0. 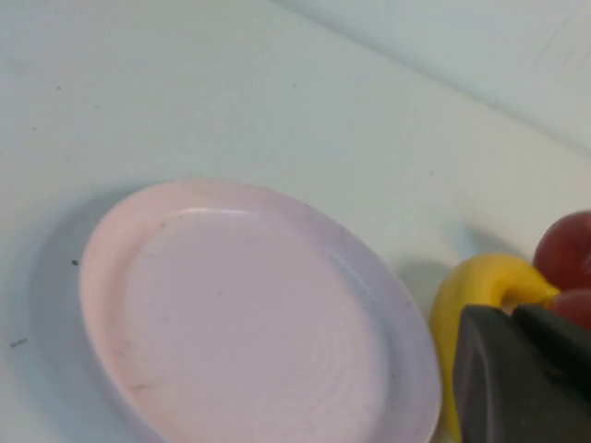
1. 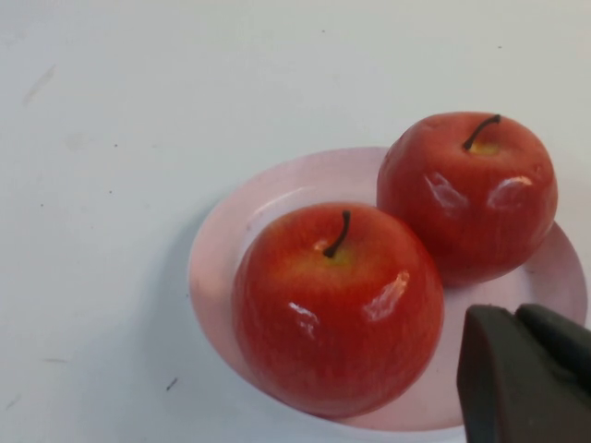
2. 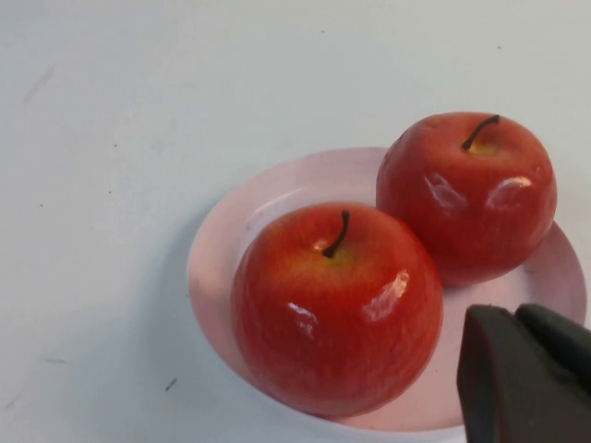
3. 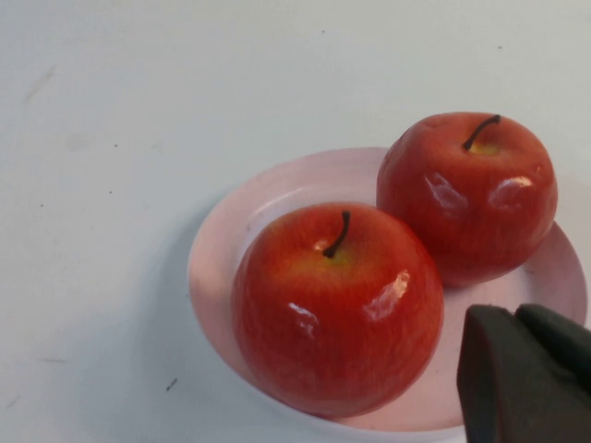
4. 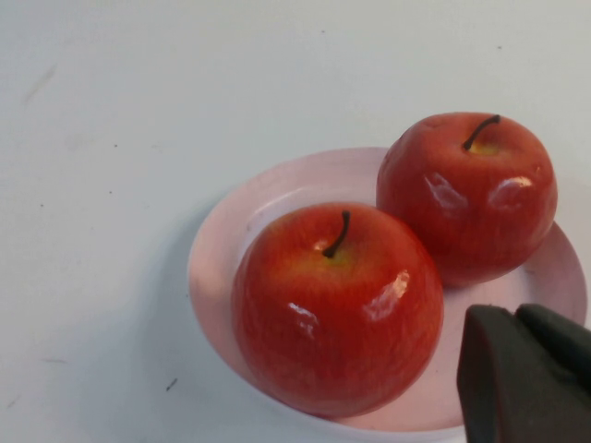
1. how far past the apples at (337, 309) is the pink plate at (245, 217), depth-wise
12.3cm
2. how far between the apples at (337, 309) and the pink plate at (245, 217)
13.4cm
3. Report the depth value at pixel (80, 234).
31.2cm
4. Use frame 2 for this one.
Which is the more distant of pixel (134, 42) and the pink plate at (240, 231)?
pixel (134, 42)
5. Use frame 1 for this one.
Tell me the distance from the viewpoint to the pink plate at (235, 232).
30.0cm
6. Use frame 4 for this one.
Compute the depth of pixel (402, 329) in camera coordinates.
19.0cm
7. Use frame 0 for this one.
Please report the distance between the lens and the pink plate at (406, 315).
31.8cm
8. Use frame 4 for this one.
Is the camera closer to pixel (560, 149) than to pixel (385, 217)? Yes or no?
no
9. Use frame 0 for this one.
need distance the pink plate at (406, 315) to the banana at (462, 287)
3.6cm
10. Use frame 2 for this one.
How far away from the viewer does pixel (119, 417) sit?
23.2cm
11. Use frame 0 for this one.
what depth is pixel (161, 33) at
47.2cm
